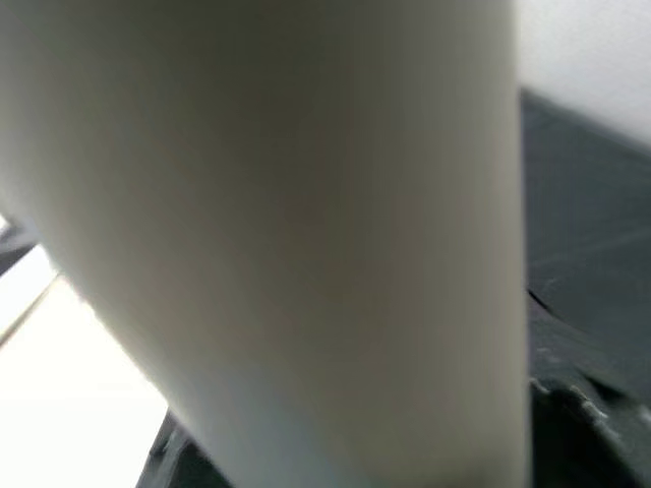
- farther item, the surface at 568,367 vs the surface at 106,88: The surface at 568,367
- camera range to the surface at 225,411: 6.0 centimetres
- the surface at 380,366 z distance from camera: 5.5 centimetres
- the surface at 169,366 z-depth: 6.0 centimetres
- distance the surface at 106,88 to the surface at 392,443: 5.9 centimetres
